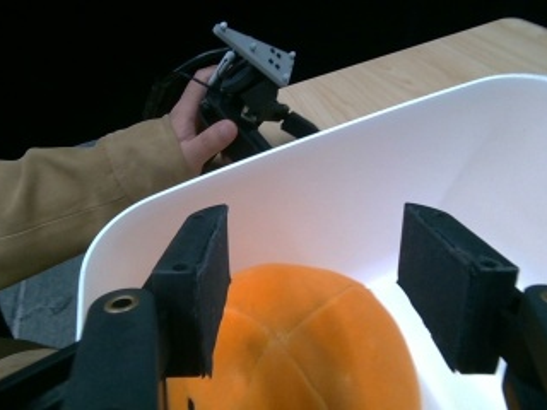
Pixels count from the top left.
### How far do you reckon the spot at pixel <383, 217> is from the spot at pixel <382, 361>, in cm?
About 13 cm, straight-line.

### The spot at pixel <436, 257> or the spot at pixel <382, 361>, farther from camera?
The spot at pixel <382, 361>.

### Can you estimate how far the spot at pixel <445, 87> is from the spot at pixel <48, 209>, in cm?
About 46 cm apart.

